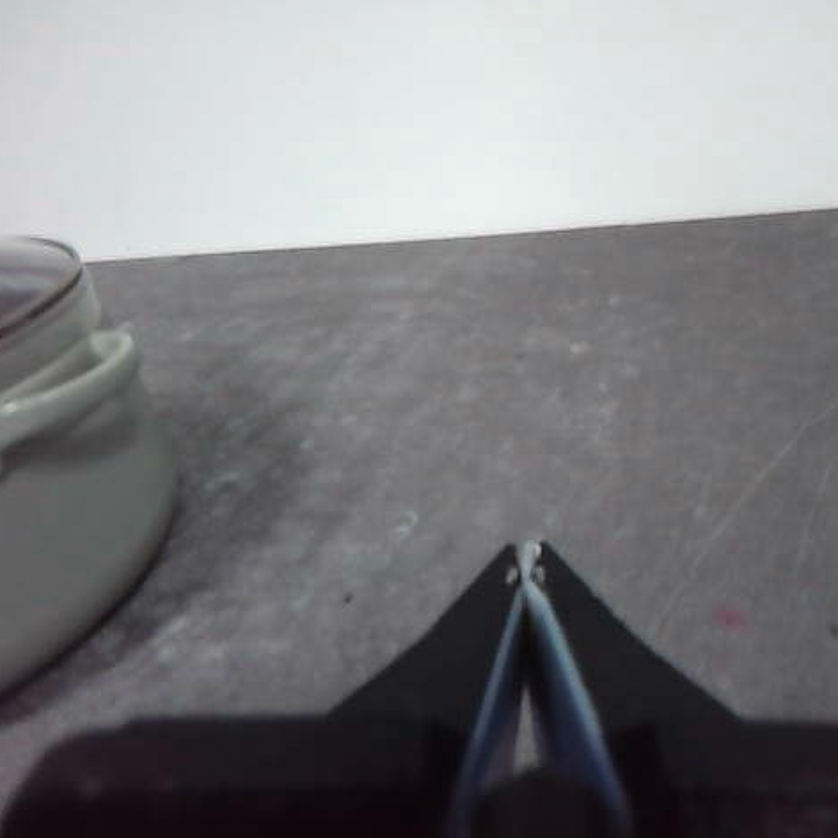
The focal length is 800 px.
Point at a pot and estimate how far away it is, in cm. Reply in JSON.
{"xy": [36, 483], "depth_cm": 29.3}
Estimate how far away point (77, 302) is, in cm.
33.0
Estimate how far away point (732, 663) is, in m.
0.289
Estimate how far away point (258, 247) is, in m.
0.861
